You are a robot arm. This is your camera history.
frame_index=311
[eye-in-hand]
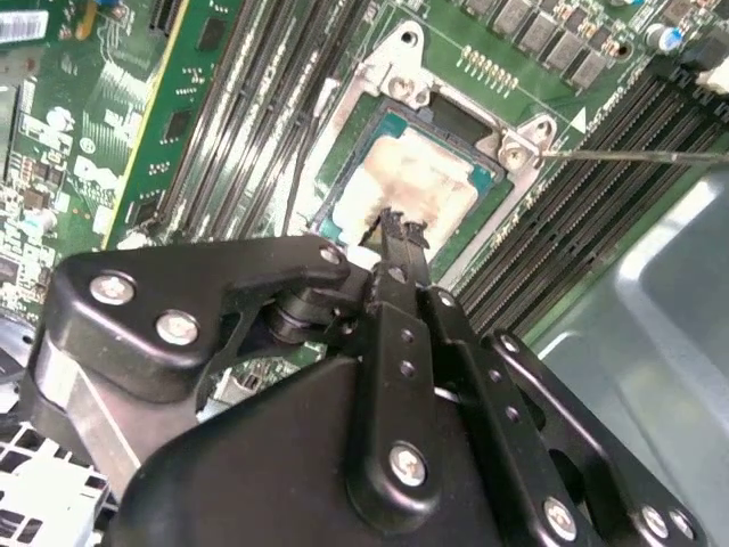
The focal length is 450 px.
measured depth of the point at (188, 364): 65 millimetres
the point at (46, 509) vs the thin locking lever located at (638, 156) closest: The thin locking lever located at (638, 156)
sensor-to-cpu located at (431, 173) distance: 159 millimetres
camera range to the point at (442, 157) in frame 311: 156 millimetres
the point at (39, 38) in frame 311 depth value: 118 millimetres
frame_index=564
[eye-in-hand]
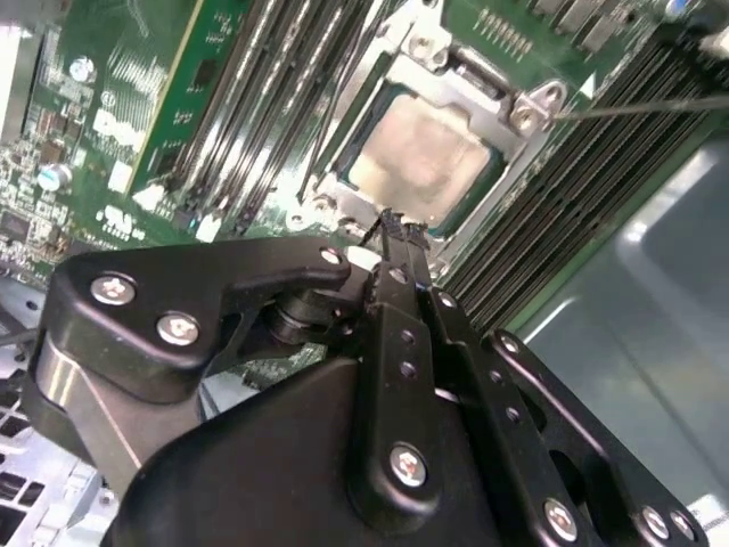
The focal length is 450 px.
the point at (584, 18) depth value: 149 millimetres
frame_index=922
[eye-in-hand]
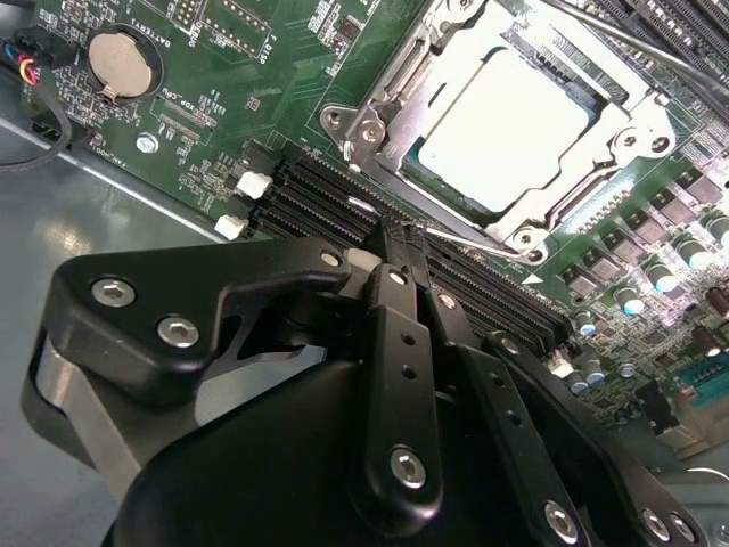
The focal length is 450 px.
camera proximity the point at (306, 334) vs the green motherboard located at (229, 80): The point at (306, 334)
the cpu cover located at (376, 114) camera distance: 145 millimetres
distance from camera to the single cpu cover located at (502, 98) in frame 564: 163 millimetres
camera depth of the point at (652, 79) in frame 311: 145 millimetres
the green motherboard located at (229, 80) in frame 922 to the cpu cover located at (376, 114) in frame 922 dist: 50 millimetres
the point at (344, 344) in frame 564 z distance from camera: 110 millimetres
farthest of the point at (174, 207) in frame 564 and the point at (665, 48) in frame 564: The point at (174, 207) in frame 564
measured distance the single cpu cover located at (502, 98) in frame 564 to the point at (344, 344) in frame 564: 111 millimetres
